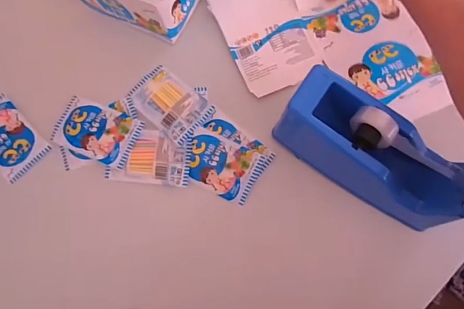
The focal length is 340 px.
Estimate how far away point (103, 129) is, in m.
0.414
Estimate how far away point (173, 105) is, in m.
0.416
